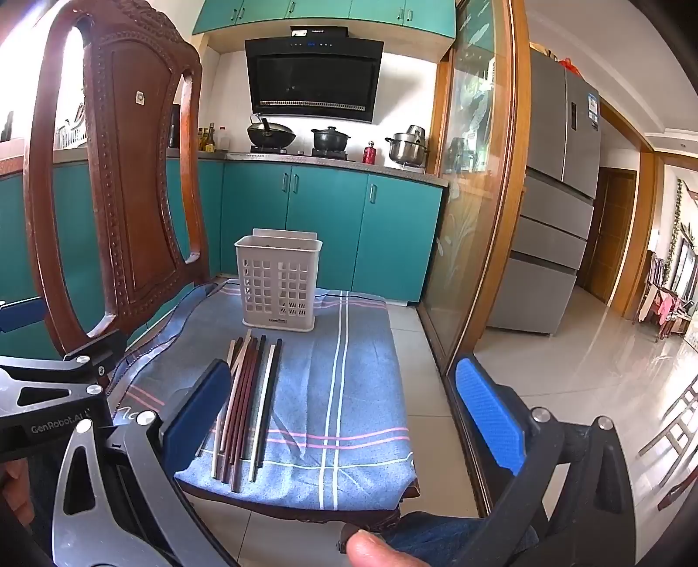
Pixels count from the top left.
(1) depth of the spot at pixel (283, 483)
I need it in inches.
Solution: From the viewpoint of this photo, the spot at pixel (283, 483) is 8.1 in away.
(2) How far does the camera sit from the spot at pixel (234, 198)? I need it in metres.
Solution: Measured from the camera, the spot at pixel (234, 198) is 1.423 m away.
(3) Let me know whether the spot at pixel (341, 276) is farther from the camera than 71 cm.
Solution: Yes.
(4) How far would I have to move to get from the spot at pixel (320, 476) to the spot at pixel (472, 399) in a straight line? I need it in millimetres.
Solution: As the crow flies, the spot at pixel (320, 476) to the spot at pixel (472, 399) is 208 mm.
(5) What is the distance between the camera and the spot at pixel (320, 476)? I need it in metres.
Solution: The depth of the spot at pixel (320, 476) is 0.219 m.
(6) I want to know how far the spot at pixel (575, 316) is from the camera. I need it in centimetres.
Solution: The spot at pixel (575, 316) appears at a camera distance of 181.4 cm.
